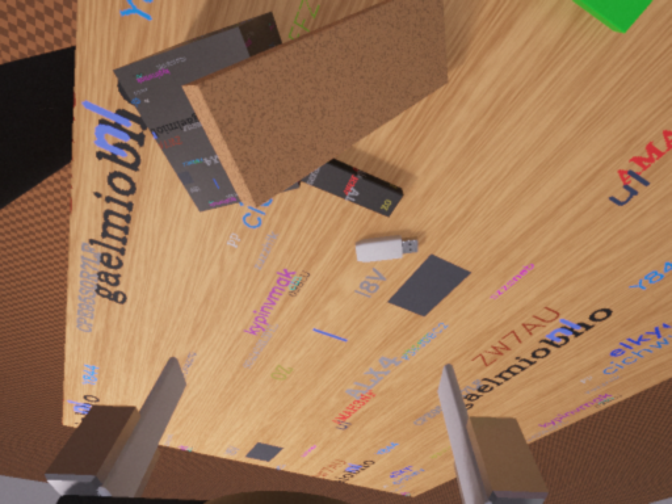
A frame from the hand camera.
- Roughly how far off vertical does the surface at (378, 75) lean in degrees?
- 46 degrees
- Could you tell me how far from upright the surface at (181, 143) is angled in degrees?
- 90 degrees
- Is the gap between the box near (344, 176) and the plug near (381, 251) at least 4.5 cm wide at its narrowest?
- No
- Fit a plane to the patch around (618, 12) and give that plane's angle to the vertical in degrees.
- 90 degrees
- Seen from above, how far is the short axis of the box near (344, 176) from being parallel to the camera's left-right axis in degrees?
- 67 degrees
